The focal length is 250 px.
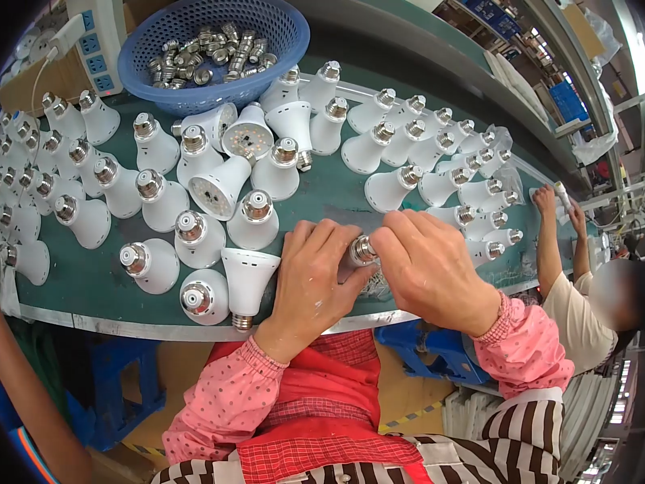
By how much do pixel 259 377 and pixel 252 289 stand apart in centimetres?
9.4

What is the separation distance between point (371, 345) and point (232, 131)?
460 millimetres

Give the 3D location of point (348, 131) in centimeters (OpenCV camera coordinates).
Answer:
(4.1, -18.1, 37.7)

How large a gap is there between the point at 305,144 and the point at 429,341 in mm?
845

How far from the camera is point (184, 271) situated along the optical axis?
0.264m

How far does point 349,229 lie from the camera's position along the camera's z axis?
252mm

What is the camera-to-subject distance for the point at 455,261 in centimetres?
18.1

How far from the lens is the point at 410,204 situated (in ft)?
1.271

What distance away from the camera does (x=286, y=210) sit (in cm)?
32.3

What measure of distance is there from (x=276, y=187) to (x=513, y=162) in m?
0.685

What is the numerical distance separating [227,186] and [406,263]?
0.194 meters

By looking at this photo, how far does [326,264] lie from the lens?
0.752ft

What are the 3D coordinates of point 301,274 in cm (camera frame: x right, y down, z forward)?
(-2.0, 3.0, 23.0)

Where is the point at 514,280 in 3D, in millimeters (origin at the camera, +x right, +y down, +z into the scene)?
(472, 95, 472)

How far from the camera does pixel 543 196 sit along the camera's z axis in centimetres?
51.6

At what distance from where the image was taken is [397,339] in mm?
980

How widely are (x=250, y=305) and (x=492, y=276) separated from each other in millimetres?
482

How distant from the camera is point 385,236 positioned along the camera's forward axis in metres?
0.195
